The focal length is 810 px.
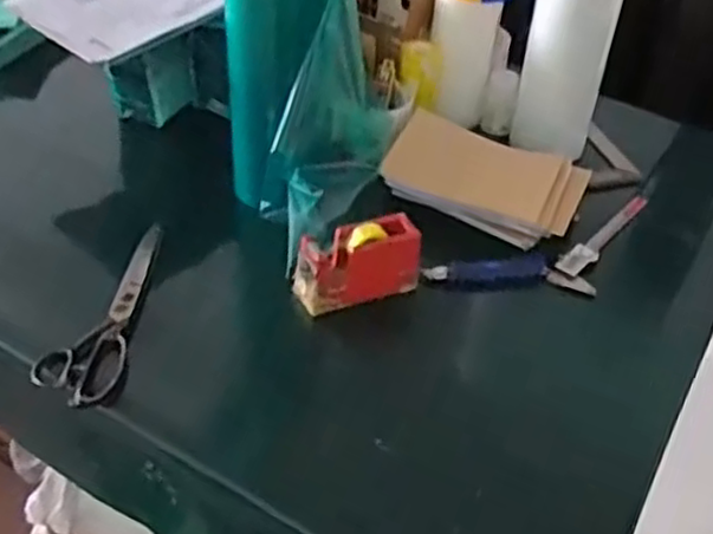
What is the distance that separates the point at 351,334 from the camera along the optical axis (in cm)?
93.5

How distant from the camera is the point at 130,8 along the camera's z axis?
1.02 m

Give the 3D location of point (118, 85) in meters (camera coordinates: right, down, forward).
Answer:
(-0.327, -0.250, 1.124)

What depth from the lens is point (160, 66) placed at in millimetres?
1087

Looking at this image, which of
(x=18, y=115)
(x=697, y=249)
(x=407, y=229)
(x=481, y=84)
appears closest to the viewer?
(x=407, y=229)

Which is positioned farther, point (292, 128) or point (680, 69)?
point (680, 69)

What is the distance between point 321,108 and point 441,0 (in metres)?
0.27

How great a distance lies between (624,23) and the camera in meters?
1.77

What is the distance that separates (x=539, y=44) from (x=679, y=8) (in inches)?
31.99

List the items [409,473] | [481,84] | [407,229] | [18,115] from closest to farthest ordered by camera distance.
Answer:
1. [407,229]
2. [409,473]
3. [481,84]
4. [18,115]

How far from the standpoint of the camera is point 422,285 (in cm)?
95.2

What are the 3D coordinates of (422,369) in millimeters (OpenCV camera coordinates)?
(82, 127, 996)

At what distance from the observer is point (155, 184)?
1223 millimetres

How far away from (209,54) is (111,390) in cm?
55.3

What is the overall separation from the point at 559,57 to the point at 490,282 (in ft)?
1.05

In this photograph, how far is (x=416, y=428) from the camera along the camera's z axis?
1.03 meters

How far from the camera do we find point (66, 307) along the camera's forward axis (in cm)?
105.0

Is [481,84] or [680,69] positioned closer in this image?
[481,84]

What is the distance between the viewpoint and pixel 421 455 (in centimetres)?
103.8

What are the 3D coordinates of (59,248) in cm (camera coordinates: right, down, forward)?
(-37.5, -2.3, 103.4)

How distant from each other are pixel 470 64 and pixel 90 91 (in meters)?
0.64

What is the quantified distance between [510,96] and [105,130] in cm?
69.9
